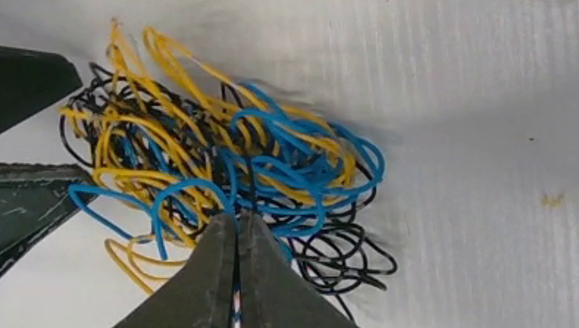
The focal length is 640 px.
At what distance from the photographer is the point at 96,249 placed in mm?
305

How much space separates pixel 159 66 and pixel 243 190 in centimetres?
8.2

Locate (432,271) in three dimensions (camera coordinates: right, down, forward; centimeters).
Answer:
(4.6, 3.5, 21.4)

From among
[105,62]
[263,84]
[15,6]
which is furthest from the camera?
[15,6]

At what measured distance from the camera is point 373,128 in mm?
211

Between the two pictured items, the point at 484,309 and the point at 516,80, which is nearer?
the point at 516,80

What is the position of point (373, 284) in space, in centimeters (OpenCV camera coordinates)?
(2.8, 4.2, 22.5)

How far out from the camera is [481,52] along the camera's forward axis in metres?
0.19

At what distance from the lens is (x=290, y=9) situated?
0.712 feet

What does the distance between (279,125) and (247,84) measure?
3.4 cm

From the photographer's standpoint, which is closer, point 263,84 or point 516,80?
point 516,80

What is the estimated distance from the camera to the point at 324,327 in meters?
0.08

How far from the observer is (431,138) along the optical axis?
20.2 centimetres

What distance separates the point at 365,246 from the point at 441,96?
0.06 m

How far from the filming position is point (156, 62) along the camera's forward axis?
0.26 meters

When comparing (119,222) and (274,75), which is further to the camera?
(119,222)

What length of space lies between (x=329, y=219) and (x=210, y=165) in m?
0.05

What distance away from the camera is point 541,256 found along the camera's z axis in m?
0.19

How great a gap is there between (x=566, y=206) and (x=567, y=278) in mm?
22

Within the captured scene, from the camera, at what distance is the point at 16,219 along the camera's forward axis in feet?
0.65

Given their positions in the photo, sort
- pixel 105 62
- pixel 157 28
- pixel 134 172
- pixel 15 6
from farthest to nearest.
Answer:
pixel 15 6 → pixel 105 62 → pixel 157 28 → pixel 134 172

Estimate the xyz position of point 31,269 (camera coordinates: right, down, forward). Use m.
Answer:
(-0.144, 0.058, 0.341)

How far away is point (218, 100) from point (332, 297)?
0.276ft
